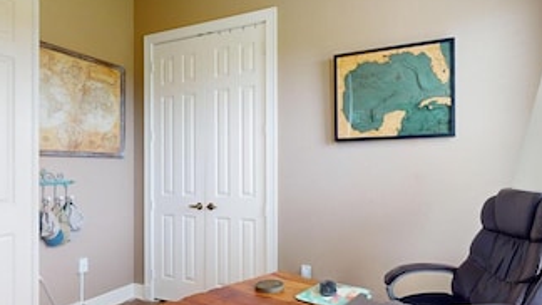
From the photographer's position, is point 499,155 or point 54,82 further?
point 54,82

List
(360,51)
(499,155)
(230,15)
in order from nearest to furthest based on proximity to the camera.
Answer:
(499,155)
(360,51)
(230,15)

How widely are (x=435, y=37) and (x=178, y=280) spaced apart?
8.94 ft

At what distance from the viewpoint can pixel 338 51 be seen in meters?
2.66

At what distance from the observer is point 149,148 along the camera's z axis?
3406 mm

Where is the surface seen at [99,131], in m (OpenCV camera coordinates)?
(-1.39, -0.16, 3.15)

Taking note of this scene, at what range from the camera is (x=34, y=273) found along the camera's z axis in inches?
92.3

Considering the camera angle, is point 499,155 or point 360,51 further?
point 360,51

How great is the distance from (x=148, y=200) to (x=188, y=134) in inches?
28.2

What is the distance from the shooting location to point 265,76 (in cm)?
291

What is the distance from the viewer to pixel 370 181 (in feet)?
8.29

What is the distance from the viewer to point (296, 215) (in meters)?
2.77

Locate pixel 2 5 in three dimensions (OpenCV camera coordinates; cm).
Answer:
(-155, -84, 230)

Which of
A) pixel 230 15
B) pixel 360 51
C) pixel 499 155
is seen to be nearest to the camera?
pixel 499 155

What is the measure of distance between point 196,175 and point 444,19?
2.15 metres

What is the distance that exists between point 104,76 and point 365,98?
2.14 metres

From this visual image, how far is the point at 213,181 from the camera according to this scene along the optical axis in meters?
3.10

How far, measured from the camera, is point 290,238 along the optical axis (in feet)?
9.11

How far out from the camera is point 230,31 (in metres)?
3.08

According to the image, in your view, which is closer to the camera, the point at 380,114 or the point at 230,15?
the point at 380,114

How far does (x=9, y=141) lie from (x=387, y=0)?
8.20ft

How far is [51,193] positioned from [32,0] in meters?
1.28

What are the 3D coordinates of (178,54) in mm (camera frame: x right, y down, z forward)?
(-788, -832, 3321)
